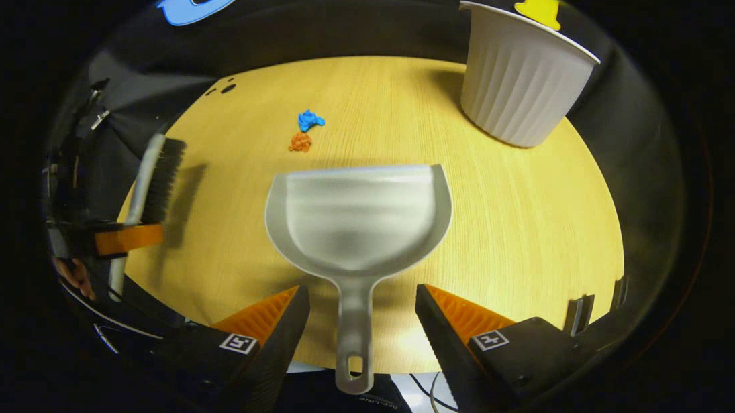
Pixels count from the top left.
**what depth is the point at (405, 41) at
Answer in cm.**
That's 37.6 cm.

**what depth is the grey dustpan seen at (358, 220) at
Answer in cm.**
That's 23.3 cm.

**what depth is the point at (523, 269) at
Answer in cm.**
That's 19.6 cm.

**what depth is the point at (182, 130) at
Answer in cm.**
That's 34.0 cm.

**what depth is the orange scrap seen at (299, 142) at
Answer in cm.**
That's 29.0 cm.

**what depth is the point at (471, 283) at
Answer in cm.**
That's 19.6 cm.

